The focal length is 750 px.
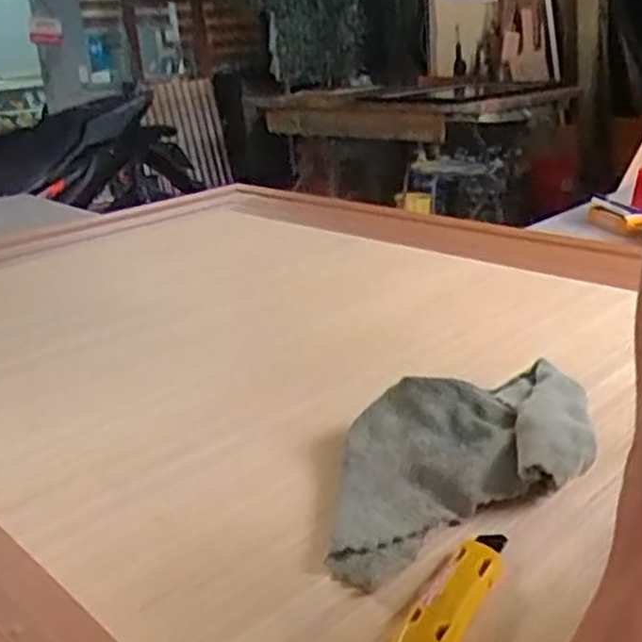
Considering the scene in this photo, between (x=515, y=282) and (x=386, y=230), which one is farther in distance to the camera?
(x=386, y=230)

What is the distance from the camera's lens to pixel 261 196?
173.7cm

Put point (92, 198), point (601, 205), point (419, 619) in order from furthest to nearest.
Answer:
point (92, 198), point (601, 205), point (419, 619)

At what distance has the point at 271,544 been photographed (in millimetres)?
542

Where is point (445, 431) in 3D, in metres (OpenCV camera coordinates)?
(0.103, 0.091, 0.624)

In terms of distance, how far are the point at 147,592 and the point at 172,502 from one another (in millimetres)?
103

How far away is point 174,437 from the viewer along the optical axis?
2.285 feet

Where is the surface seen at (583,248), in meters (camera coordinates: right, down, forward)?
(0.500, -0.139, 1.445)

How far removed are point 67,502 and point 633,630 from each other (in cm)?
48.3

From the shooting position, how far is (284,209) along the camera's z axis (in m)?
1.669

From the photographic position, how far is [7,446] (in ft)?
2.242

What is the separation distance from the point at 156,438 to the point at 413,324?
14.49 inches

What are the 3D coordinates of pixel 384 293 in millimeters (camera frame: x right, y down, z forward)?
(86, -38, 1030)

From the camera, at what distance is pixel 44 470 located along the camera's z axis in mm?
651

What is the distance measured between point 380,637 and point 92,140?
8.259ft

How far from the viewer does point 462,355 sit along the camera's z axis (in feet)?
2.814

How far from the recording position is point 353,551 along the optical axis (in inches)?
20.53

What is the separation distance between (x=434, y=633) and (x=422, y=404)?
23.5 cm

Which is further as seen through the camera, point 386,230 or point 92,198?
point 92,198

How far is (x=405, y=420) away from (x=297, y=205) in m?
1.151

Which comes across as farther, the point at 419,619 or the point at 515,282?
the point at 515,282

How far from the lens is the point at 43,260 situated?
125.4 centimetres

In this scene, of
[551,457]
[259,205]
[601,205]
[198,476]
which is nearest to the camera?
[551,457]
